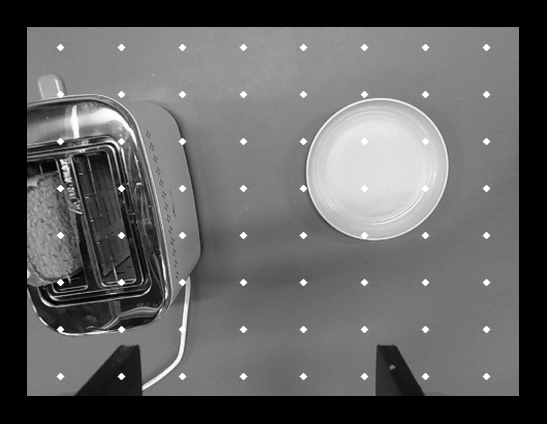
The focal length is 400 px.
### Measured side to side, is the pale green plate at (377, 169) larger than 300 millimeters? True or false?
false

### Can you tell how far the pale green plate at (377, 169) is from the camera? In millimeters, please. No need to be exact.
573 millimeters

